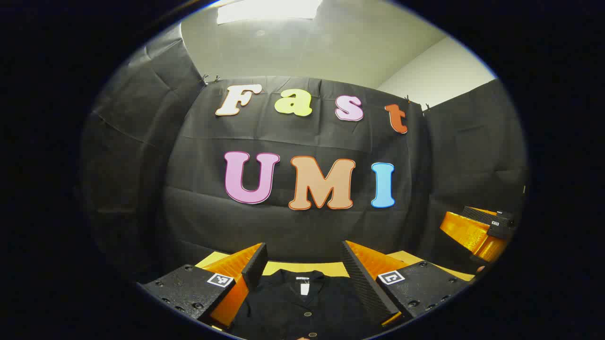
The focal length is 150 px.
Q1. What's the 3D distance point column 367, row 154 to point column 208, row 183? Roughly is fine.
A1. ~88 centimetres.

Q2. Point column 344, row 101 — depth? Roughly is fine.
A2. ~84 centimetres.

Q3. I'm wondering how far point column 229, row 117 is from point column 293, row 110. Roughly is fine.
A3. ~40 centimetres.

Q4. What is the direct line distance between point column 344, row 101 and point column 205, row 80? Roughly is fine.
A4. ~113 centimetres.

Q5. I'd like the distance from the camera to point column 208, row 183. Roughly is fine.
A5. ~69 centimetres.

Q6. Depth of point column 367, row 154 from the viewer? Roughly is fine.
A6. ~77 centimetres.

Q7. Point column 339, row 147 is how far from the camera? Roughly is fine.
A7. ~76 centimetres.

